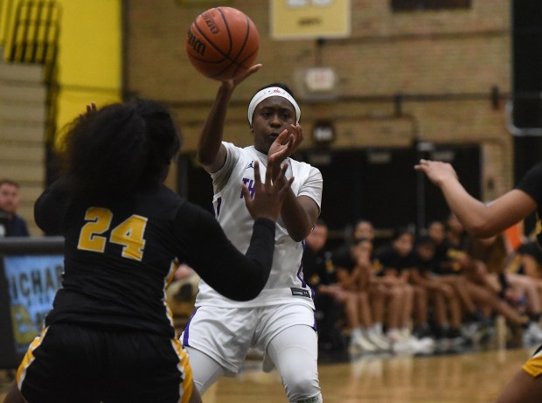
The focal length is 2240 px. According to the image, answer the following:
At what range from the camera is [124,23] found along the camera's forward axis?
131 ft

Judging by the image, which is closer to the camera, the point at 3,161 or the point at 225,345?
the point at 225,345

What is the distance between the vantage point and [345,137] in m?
38.4

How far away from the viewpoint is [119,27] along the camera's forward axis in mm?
39801

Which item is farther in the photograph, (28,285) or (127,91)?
(127,91)

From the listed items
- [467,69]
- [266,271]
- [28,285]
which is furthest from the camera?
[467,69]

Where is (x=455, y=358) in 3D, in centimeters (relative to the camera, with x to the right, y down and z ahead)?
(217, 185, 2632)

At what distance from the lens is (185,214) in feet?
23.1

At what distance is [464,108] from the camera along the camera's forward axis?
37547 mm

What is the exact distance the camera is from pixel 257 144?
10.8 m

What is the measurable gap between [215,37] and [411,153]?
2811cm

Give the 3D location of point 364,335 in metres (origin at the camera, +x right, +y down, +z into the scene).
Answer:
(1.20, 1.71, 28.61)

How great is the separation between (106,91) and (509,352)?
12929 mm

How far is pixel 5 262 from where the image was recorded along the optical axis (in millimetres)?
18433

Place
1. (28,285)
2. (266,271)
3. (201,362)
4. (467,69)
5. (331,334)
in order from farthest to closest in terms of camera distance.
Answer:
(467,69)
(331,334)
(28,285)
(201,362)
(266,271)

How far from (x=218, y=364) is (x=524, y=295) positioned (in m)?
24.0

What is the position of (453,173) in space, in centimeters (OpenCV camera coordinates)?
(67, -10, 827)

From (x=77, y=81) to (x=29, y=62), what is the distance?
4.31m

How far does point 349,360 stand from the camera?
2552 cm

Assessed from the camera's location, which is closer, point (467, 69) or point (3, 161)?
point (3, 161)

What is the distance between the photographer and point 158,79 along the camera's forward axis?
3953cm

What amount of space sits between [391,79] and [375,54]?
0.51 meters

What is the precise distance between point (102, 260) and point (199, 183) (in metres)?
31.9
